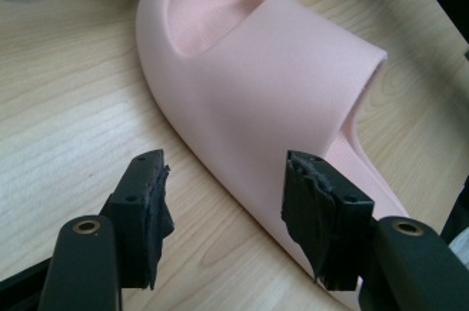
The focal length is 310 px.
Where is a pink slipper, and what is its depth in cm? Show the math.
Location: (258, 72)
Edge pixels: (205, 165), (355, 37)
Apparent span = √((355 − 205)² + (165 − 37)²) = 197 px
Actual span ≈ 10.4 cm
Depth = focal length × actual span / apparent span = 310 × 10.4 / 197 = 16.4 cm
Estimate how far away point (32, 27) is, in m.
0.17
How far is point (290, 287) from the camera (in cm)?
18.8
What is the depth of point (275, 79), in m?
0.15
